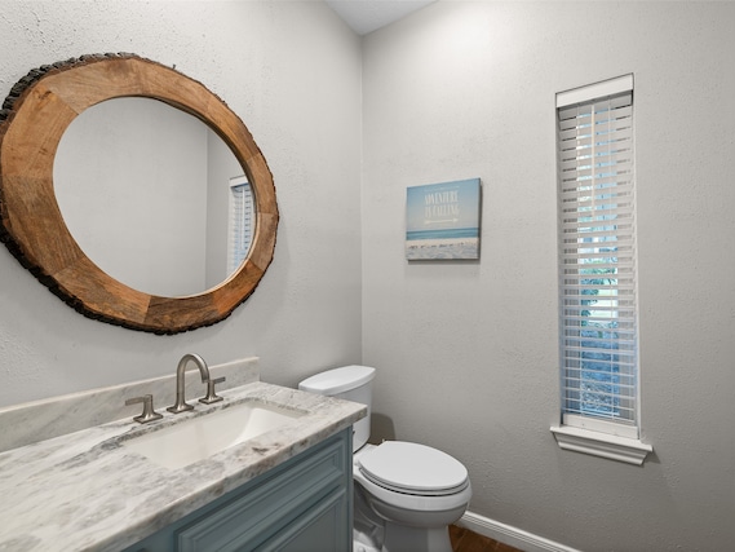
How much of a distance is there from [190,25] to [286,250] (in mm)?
918

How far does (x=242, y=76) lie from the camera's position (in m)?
1.54

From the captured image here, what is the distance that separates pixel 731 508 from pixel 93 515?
1965mm

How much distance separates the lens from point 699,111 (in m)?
1.33

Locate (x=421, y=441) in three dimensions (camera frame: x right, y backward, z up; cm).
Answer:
(30, -198, -90)

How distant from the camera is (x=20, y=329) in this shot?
3.24 ft

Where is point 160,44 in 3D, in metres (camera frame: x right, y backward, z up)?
(-0.71, -1.27, 0.79)

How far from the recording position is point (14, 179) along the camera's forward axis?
950 mm

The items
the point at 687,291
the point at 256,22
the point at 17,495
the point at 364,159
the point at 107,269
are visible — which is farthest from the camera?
the point at 364,159

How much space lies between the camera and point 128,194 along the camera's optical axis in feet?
3.96

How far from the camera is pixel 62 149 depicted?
1.05 metres

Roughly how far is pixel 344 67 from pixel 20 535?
2.23m

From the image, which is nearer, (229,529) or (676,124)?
(229,529)

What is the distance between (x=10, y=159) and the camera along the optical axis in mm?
945

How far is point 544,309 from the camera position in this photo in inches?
64.4

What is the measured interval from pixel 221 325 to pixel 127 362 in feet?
1.11

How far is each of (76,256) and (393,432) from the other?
170 centimetres

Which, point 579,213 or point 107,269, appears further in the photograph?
point 579,213

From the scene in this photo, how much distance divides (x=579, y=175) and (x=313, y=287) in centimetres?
136

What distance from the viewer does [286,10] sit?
1.74 m

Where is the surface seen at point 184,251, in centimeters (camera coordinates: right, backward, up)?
(-66, -134, 9)

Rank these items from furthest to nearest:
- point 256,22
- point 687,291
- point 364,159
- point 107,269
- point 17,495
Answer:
point 364,159, point 256,22, point 687,291, point 107,269, point 17,495

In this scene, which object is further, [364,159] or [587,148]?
[364,159]
